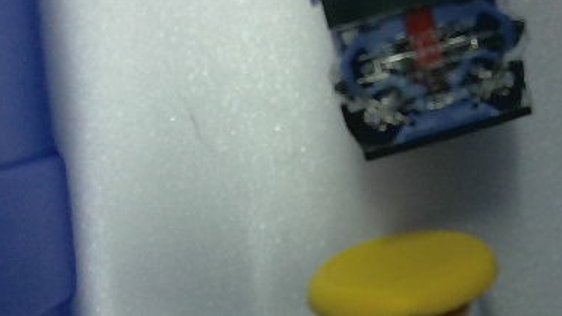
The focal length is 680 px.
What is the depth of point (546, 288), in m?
0.165
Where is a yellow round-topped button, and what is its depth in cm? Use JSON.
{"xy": [398, 279], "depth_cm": 13.6}
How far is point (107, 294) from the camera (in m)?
0.165
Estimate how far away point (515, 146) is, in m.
0.162
